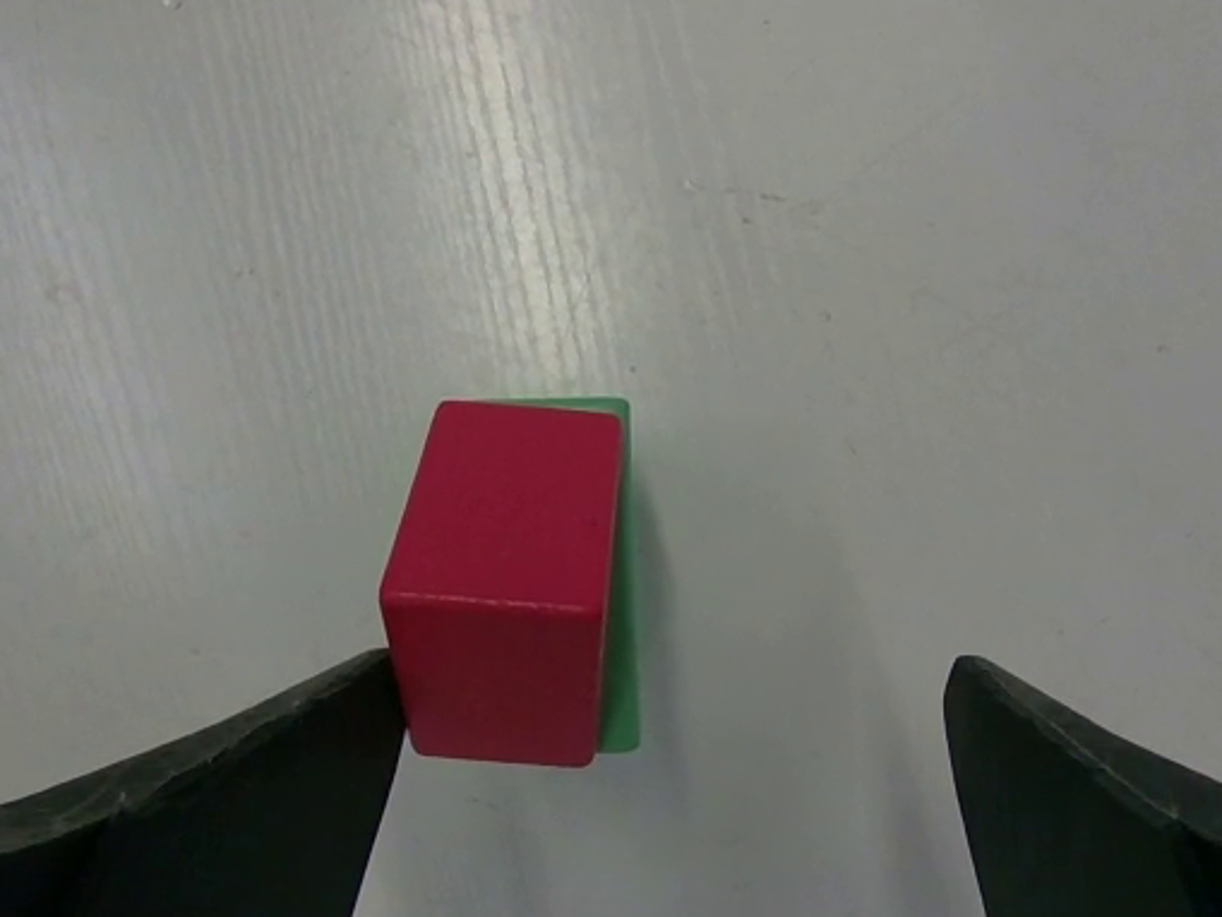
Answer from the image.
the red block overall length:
5.6 centimetres
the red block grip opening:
3.0 centimetres
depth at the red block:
12.9 centimetres
